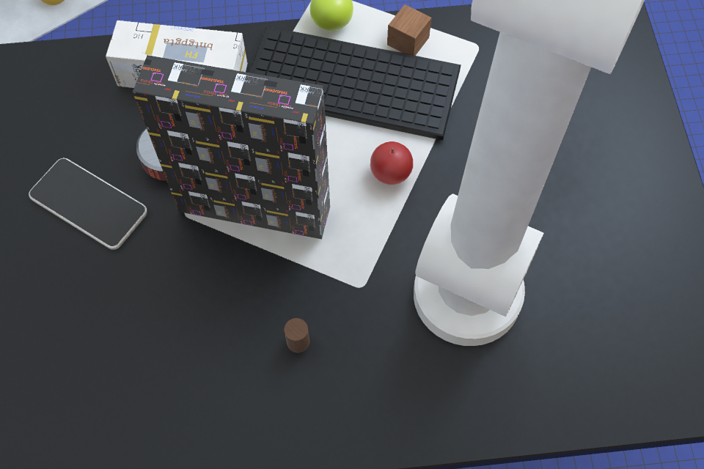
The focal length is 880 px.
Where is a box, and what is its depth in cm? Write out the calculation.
Pixel: (238, 144)
Endpoints: (147, 131), (327, 163)
Apparent size = sqrt((327 - 147)**2 + (163 - 131)**2) = 183 px
Real size ~ 21.5 cm
Distance = focal length * real size / apparent size = 880 * 21.5 / 183 = 103.4 cm
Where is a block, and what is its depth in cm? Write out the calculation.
Pixel: (408, 31)
Endpoints: (399, 50), (418, 11)
Apparent size = sqrt((418 - 399)**2 + (50 - 11)**2) = 43 px
Real size ~ 6.4 cm
Distance = focal length * real size / apparent size = 880 * 6.4 / 43 = 131.0 cm
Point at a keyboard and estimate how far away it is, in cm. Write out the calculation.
Pixel: (364, 80)
Endpoints: (253, 61), (452, 102)
Apparent size = sqrt((452 - 253)**2 + (102 - 61)**2) = 203 px
Real size ~ 30.0 cm
Distance = focal length * real size / apparent size = 880 * 30.0 / 203 = 130.0 cm
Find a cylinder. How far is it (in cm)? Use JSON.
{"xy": [297, 335], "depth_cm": 108.1}
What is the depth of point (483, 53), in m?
1.330
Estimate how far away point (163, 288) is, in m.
1.160
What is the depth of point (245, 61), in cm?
130.4
